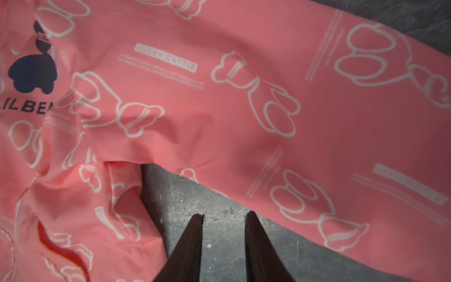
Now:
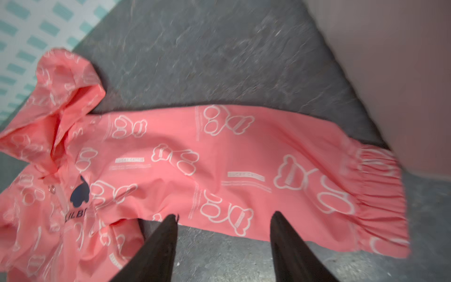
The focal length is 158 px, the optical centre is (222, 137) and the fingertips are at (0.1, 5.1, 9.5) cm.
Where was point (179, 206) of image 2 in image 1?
[232, 172]
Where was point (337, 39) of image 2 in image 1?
out of view
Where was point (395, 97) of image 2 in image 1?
out of view
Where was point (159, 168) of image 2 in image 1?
[217, 97]
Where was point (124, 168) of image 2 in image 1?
[150, 70]
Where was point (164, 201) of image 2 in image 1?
[208, 155]
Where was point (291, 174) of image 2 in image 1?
out of view
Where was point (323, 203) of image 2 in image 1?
out of view
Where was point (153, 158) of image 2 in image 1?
[214, 74]
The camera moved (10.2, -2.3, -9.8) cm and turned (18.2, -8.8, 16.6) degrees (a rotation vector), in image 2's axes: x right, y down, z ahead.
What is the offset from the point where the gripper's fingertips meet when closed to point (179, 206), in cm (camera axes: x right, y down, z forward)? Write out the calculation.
In image 1: (232, 172)
Lens distortion: small
With the camera's turn undone = (232, 172) rotated by (-18.2, 8.8, -16.6) degrees = (279, 223)
Parallax in x = 279 - 179 = 100 px
Pixels from centre = 279 - 222 = 57 px
Depth = (focal length × move right - pixels from centre × move ahead) / parallax = (158 × 10.2 - 57 × (-9.8)) / 100 = (1611.6 - (-558.6)) / 100 = 2170.2 / 100 = 21.7 cm
Right of the camera ≈ -5.8 cm
Down from the camera ≈ 8.9 cm
Offset = (right, down, depth) - fingertips = (-5.8, 8.9, 21.7) - (0.1, 5.1, 9.5) = (-5.9, 3.8, 12.2) cm
Would closing now pinch that exact spot? no
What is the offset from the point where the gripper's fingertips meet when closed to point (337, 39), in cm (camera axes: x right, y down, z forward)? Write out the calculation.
In image 1: out of view, so can't triangulate
Depth ≈ 14.5 cm
Right of the camera ≈ 10.7 cm
Down from the camera ≈ -8.4 cm
Offset = (right, down, depth) - fingertips = (10.7, -8.4, 14.5) - (0.1, 5.1, 9.5) = (10.6, -13.5, 5.0) cm
Would closing now pinch that exact spot? no
